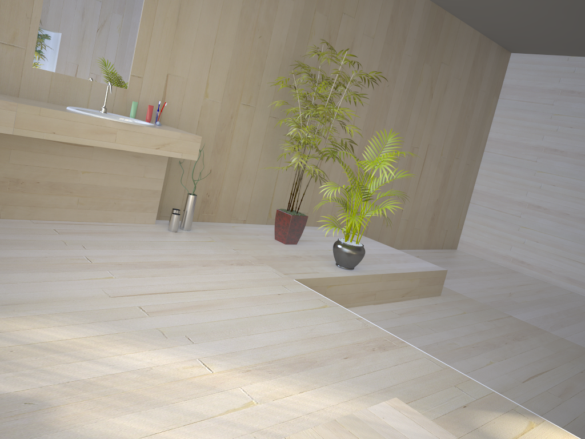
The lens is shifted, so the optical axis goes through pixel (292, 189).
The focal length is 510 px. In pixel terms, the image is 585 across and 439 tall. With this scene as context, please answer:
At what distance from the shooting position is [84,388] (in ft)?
5.47

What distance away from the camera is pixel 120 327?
84.7 inches

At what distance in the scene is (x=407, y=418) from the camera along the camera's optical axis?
1709mm

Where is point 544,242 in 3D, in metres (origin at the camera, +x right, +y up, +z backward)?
(3.43, -0.72, -6.87)

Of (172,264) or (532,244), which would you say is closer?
(172,264)

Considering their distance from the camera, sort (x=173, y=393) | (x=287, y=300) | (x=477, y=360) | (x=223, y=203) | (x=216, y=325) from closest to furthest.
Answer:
(x=173, y=393) < (x=216, y=325) < (x=287, y=300) < (x=477, y=360) < (x=223, y=203)

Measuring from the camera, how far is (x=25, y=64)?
323 cm

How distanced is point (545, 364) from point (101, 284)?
10.2 ft

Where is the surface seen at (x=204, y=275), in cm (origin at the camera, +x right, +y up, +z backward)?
(-53, -52, -305)

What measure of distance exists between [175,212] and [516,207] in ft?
17.0

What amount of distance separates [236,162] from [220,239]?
0.85 metres

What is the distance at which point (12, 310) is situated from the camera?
208cm

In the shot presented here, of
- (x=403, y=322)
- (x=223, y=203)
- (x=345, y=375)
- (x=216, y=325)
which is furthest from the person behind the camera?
(x=223, y=203)

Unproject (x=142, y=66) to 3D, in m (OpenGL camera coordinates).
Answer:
(-1.11, 0.91, -3.74)

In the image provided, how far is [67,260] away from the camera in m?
2.78

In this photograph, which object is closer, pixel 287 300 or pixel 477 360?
pixel 287 300

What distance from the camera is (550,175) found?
689 cm

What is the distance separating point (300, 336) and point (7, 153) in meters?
2.16

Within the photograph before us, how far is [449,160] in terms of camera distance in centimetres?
699

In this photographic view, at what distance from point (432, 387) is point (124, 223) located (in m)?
2.51

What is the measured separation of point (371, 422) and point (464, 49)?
19.3 feet

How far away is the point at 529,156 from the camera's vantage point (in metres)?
7.11
